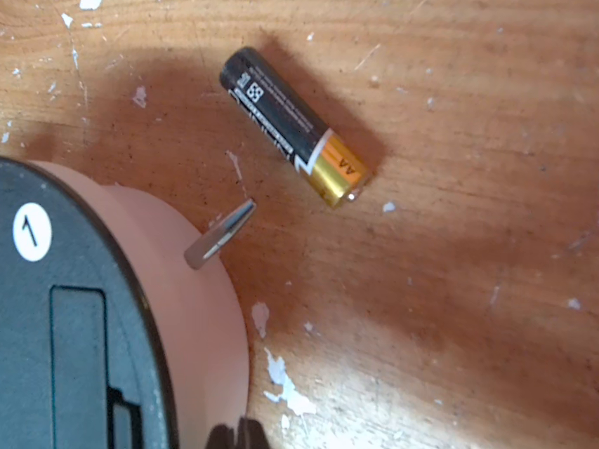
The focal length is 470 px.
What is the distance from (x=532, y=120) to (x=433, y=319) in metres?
0.05

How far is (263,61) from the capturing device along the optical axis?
0.13m

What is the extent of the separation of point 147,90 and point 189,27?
25 mm

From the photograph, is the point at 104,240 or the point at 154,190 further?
the point at 154,190

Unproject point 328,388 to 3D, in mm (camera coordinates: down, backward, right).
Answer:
(43, -140, 7)

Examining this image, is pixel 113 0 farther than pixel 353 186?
Yes

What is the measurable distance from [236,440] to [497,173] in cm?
8.3

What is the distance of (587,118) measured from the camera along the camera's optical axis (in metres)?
0.11

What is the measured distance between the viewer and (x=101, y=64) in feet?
0.53

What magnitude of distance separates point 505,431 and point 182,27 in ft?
0.46

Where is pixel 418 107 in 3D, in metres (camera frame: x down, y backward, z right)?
(-0.029, -0.126, 0.030)

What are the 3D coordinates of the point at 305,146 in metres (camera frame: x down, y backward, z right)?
(-0.019, -0.123, 0.001)

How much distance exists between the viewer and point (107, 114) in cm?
16.1

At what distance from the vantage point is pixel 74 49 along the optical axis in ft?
0.54

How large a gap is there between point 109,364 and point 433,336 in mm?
80

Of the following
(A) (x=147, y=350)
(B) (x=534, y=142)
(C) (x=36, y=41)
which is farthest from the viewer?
(C) (x=36, y=41)

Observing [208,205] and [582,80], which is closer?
[582,80]

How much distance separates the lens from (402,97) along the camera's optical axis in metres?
0.13

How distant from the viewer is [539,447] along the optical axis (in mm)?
124

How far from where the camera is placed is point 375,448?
13.7cm

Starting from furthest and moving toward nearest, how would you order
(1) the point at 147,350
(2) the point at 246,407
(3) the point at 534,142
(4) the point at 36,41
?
(4) the point at 36,41
(2) the point at 246,407
(3) the point at 534,142
(1) the point at 147,350

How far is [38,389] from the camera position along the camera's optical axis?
10.5 cm

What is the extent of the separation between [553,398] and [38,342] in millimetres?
120
